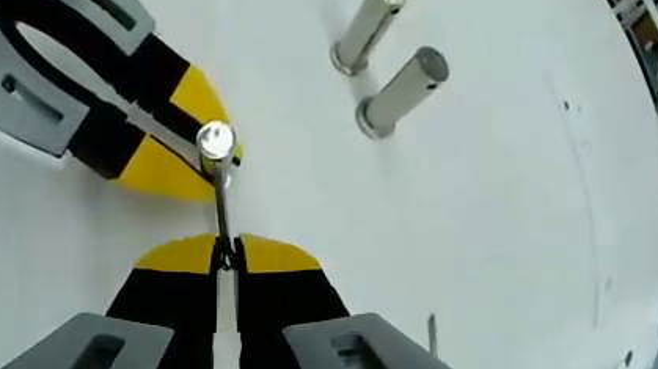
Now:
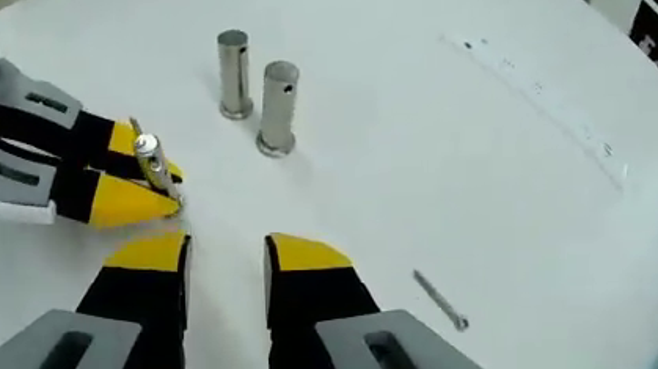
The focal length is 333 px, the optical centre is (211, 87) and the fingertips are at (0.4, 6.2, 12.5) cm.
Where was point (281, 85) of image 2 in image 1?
[427, 80]
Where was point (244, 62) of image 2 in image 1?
[387, 22]
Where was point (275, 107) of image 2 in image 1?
[403, 94]
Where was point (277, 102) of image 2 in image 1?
[410, 92]
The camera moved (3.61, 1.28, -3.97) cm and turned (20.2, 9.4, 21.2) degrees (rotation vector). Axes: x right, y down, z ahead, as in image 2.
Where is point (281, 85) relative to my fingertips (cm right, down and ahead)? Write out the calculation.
Match in image 1: (427, 80)
Lens distortion: too large to triangulate
Estimated depth: about 17.4 cm
Right of the camera = (x - centre x) * depth / focal length = (281 - 211) * 17.4 / 333 = 3.7 cm
Down from the camera = (y - centre y) * depth / focal length = (85 - 87) * 17.4 / 333 = -0.1 cm
From the fingertips = (right, down, depth) - fingertips = (3.7, -0.1, 17.4) - (0.4, 6.2, 12.5) = (3.3, -6.3, 4.9) cm
Between the fingers? no
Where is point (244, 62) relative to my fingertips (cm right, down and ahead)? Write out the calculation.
Match in image 1: (387, 22)
Lens distortion: too large to triangulate
Estimated depth: about 20.9 cm
Right of the camera = (x - centre x) * depth / focal length = (244 - 211) * 20.9 / 333 = 2.1 cm
Down from the camera = (y - centre y) * depth / focal length = (62 - 87) * 20.9 / 333 = -1.6 cm
From the fingertips = (right, down, depth) - fingertips = (2.1, -1.6, 20.9) - (0.4, 6.2, 12.5) = (1.7, -7.8, 8.4) cm
Between the fingers? no
